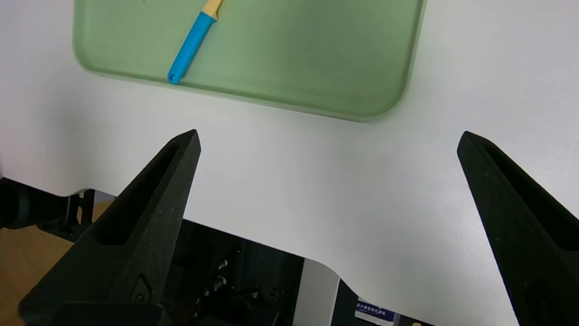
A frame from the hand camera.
> How far is point [495, 163] from where the picture was taken, in centimeters? Return JSON.
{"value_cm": 10.2}
> Point [75, 318] — depth, in centimeters? Return JSON.
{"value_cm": 6.2}
> please estimate depth for point [377, 262]
Measure in centimeters. Return JSON.
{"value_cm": 31.2}
> Depth of point [360, 30] minus depth of point [474, 177], in centimeters? Return JSON.
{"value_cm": 18.4}
> how far away is point [176, 94] from the camera in this shot
Measure in centimeters. Return JSON.
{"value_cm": 36.8}
